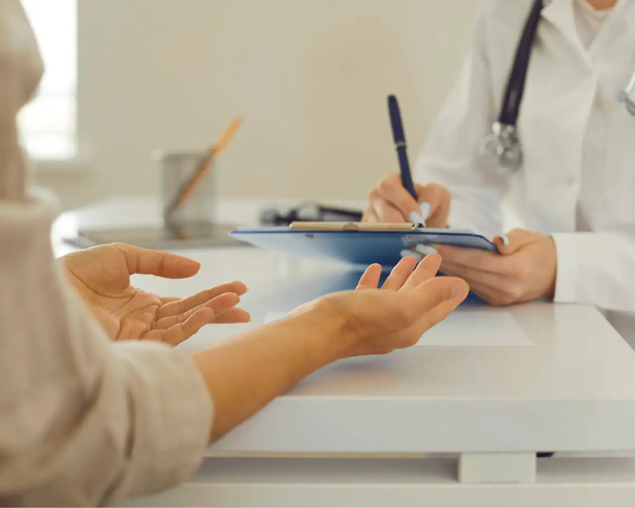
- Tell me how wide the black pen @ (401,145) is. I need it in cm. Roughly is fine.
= 1
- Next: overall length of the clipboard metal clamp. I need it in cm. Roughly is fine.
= 11
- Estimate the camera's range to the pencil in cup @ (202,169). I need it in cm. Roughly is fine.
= 140
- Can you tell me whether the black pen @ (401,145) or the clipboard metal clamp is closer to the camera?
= clipboard metal clamp
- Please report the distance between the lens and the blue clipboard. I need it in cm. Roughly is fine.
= 94
